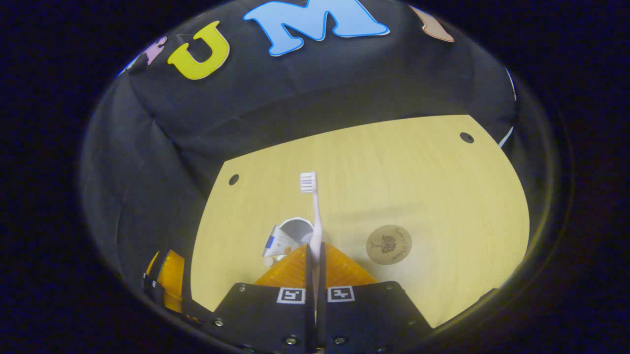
Q: The surface at (382,126) or the surface at (389,244): which one is nearer the camera?
A: the surface at (389,244)
Q: The surface at (348,226) or the surface at (384,109): which one is nearer the camera?
A: the surface at (348,226)
Q: The surface at (243,199) or the surface at (420,152): which one is nearer the camera?
A: the surface at (420,152)
Q: Tell me how far into the scene the surface at (250,94) sits, measured from the camera. Use cm. No need to be exact.
A: 45 cm
Q: The surface at (250,94) to the surface at (243,199), how far, in cm? No need to be exact.
A: 43 cm
Q: Give the 3D distance separating the surface at (348,226) and the surface at (389,244). Use cm. No need to be exact.
A: 10 cm
